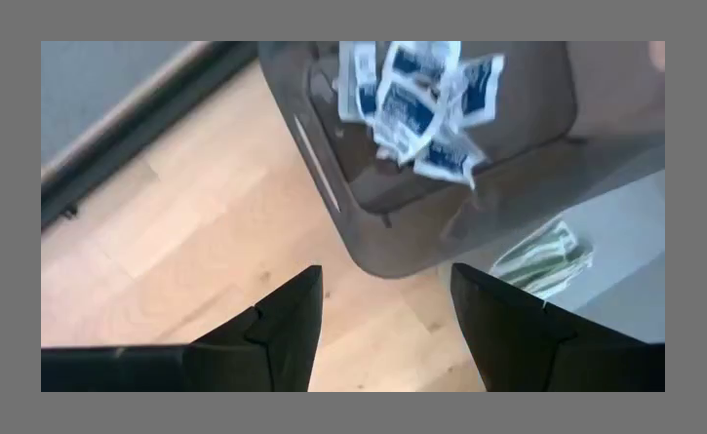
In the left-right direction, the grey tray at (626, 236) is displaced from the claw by 21.3cm to the right.
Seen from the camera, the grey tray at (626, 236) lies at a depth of 25.8cm.
